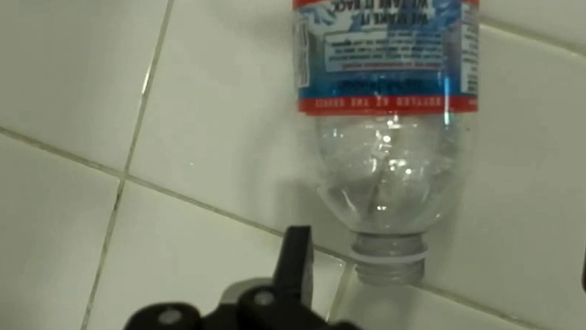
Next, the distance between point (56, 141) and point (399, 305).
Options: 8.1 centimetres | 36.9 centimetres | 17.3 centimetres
17.3 centimetres
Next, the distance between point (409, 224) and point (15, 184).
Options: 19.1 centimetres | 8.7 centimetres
19.1 centimetres
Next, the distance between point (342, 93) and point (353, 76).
0.6 centimetres.
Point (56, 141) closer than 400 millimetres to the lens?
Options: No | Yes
Yes
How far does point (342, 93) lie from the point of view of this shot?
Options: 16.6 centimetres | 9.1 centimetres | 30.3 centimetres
16.6 centimetres
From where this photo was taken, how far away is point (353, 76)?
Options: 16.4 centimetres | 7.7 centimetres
16.4 centimetres
